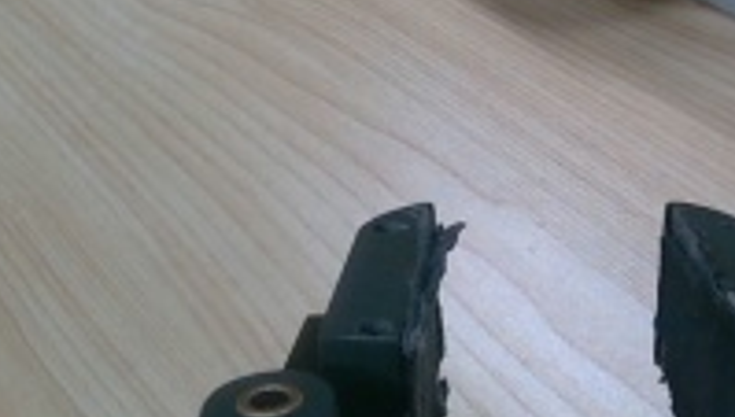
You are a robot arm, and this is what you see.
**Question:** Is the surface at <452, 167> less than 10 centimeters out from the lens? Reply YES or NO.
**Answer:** NO

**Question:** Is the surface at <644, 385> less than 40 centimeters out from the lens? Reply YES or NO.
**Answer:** YES

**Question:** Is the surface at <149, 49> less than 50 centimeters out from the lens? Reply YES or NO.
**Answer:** YES

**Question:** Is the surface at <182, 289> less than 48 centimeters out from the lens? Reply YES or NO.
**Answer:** YES

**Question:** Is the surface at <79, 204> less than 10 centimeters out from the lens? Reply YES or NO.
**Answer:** NO

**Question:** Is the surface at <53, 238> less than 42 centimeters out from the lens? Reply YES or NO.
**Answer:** YES

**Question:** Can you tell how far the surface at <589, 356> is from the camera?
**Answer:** 18.8 centimeters

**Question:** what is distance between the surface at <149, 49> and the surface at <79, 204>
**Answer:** 6.5 centimeters

